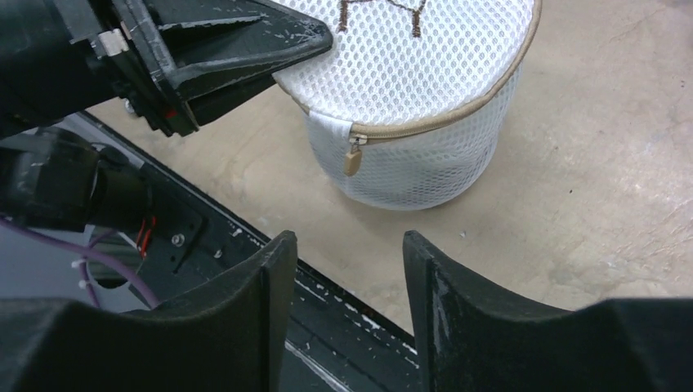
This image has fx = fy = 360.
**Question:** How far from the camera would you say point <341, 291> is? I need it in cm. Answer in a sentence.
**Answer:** Looking through the camera, point <341, 291> is about 32.8 cm away.

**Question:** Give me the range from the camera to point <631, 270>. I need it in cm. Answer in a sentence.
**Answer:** The range from the camera to point <631, 270> is 26.4 cm.

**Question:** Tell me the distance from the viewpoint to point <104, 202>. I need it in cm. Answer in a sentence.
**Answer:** The distance from the camera to point <104, 202> is 35.1 cm.

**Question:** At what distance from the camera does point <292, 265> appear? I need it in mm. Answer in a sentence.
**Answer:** The distance between the lens and point <292, 265> is 134 mm.

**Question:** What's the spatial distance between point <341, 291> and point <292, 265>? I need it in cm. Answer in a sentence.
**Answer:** Taking depth into account, point <341, 291> and point <292, 265> are 20.4 cm apart.

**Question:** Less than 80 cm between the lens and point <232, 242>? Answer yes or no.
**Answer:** yes

